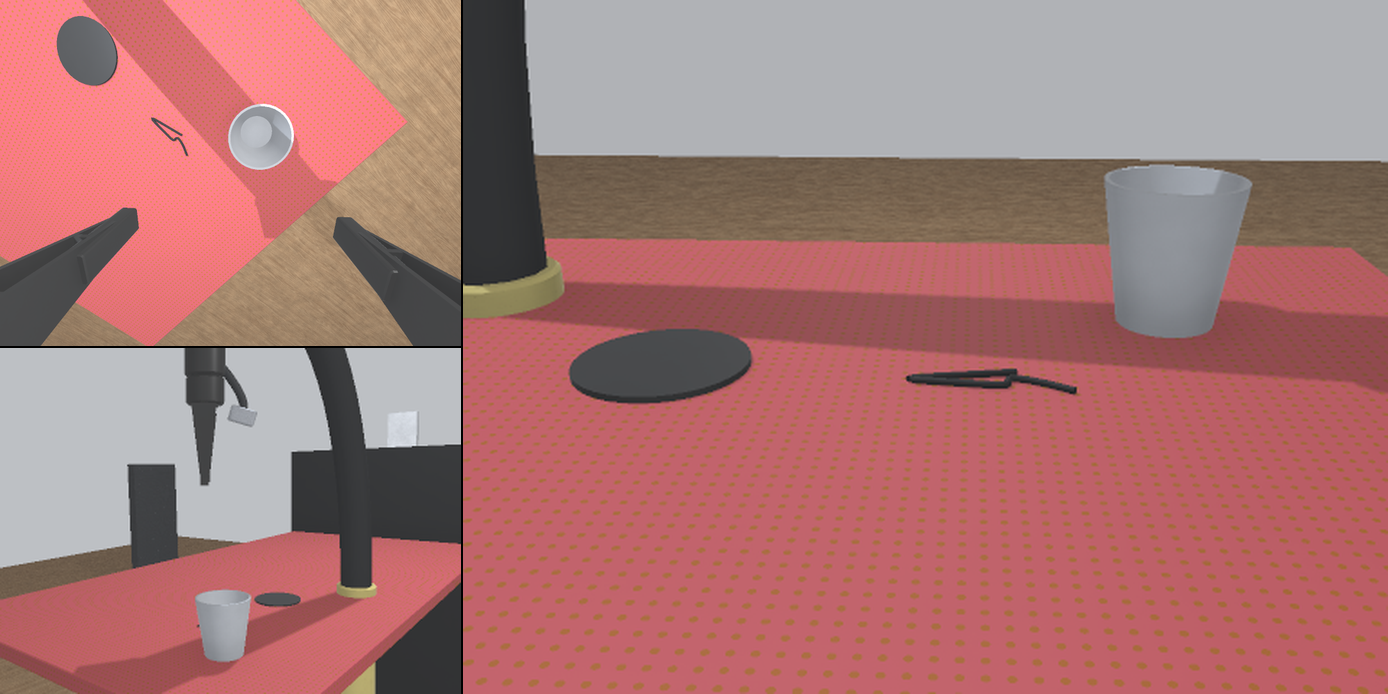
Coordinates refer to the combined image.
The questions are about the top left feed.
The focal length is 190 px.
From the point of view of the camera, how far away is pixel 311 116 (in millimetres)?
340

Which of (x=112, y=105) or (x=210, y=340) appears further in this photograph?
(x=210, y=340)

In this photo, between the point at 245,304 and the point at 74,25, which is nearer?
the point at 74,25

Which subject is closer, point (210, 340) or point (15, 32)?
point (15, 32)

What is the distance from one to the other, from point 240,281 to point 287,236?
484 mm

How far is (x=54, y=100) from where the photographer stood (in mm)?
358

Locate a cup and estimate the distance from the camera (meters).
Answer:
(260, 136), 0.352 meters

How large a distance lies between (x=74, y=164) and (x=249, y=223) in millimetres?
376

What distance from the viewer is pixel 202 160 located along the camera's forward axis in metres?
0.375

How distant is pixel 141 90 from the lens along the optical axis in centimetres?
34.4

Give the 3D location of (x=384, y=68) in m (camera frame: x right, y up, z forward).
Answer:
(0.750, 0.507, 0.948)

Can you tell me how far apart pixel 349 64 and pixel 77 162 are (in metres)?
0.530

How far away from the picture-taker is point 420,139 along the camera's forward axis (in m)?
1.034

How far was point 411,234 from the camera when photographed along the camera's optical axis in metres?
1.197

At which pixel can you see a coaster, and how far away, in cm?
(87, 50), 32.7 cm

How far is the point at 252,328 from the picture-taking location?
151.1 cm

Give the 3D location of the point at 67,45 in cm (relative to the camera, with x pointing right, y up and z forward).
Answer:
(-27.3, 21.4, 32.6)

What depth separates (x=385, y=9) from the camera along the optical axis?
88.0cm

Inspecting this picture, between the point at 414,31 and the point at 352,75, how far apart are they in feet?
3.280
